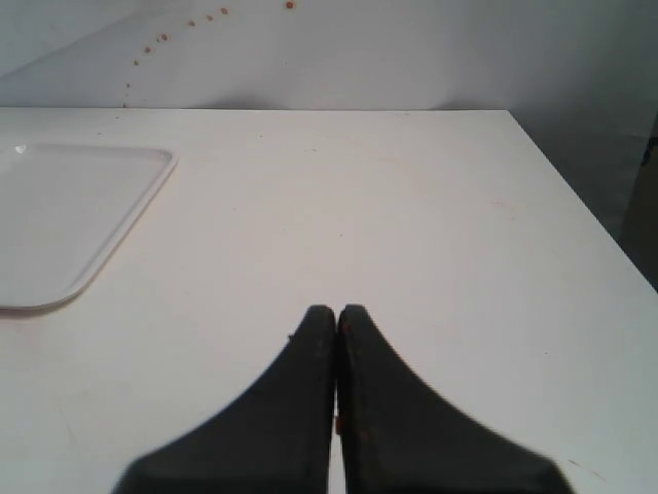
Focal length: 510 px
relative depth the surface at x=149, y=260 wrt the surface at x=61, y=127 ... -23.3 centimeters.
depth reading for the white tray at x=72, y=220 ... 47.3 centimeters.
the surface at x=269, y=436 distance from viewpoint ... 6.3 centimeters.
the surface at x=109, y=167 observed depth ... 56.4 centimeters.
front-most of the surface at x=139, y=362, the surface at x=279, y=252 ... The surface at x=139, y=362.
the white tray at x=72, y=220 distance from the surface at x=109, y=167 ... 10.9 centimeters.
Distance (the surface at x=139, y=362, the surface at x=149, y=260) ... 11.2 centimeters.
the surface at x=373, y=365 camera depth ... 8.7 centimeters.
